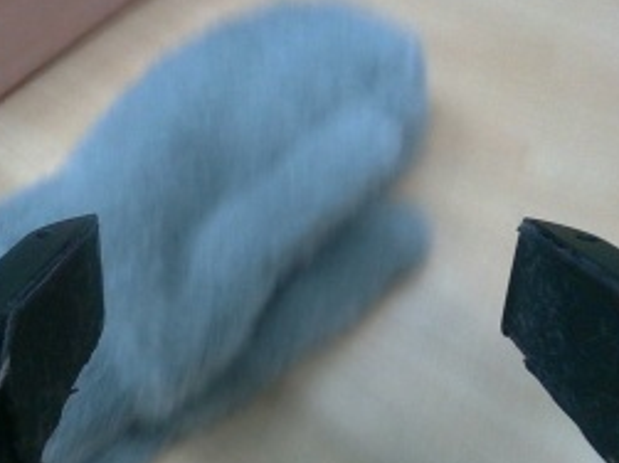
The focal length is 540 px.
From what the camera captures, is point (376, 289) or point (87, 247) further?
point (376, 289)

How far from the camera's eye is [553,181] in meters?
0.23

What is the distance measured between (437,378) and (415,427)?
0.02 m

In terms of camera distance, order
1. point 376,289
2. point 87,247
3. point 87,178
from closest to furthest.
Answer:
point 87,247 → point 87,178 → point 376,289

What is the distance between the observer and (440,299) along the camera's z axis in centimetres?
20.0

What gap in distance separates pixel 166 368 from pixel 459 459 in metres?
0.09

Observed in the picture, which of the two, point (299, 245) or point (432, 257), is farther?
point (432, 257)

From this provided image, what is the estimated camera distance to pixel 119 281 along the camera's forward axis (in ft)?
0.54

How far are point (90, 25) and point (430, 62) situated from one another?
0.19 meters

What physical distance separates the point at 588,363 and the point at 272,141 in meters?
0.13

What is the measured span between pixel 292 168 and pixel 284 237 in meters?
0.03

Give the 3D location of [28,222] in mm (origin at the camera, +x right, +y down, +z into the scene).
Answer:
(-88, -3, 160)

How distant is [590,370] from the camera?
0.269 feet

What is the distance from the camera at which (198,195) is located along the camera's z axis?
17.6cm

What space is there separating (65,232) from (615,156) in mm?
223

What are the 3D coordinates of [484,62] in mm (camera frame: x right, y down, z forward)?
(84, -82, 269)

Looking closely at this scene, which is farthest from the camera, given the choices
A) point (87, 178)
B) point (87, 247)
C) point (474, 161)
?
point (474, 161)

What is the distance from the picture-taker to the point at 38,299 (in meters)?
0.07

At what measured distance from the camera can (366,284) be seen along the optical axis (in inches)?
7.52

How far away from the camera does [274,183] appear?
0.18 metres

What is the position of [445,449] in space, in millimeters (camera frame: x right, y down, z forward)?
(41, 68, 172)

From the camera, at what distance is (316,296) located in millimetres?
182

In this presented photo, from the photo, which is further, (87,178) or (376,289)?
(376,289)
